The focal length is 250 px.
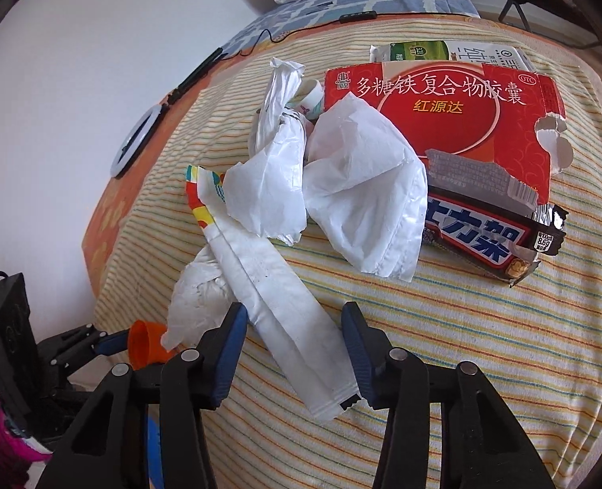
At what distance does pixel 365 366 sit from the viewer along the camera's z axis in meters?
0.07

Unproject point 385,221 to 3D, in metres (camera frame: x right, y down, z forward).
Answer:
(0.036, -0.010, 0.101)

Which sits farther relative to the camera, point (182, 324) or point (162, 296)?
point (162, 296)

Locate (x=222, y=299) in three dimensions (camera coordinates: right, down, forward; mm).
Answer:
(-45, 31, 133)

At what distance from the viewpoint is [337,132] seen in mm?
103

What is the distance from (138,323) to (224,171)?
0.519 ft

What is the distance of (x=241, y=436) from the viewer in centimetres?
11.9

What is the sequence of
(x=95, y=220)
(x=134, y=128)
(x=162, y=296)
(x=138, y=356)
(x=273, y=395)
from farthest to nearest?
(x=134, y=128) → (x=95, y=220) → (x=162, y=296) → (x=138, y=356) → (x=273, y=395)

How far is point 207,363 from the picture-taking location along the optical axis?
0.07m

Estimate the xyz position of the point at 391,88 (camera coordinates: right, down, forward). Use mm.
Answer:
(50, -85, 108)

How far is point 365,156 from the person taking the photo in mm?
95

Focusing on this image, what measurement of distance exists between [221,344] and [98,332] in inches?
7.06

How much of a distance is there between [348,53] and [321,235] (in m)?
0.22

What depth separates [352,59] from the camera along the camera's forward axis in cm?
19.8

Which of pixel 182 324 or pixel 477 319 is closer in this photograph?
pixel 477 319

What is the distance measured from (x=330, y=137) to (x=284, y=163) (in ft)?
0.08

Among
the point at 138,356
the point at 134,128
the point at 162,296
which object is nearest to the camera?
the point at 138,356

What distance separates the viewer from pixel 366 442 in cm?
8.9

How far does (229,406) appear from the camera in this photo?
131mm

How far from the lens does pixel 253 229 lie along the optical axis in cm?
13.4

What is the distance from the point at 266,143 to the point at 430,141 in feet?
0.27

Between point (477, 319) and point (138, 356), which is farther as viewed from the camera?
point (138, 356)

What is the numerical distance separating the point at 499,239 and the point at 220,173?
22.3 cm
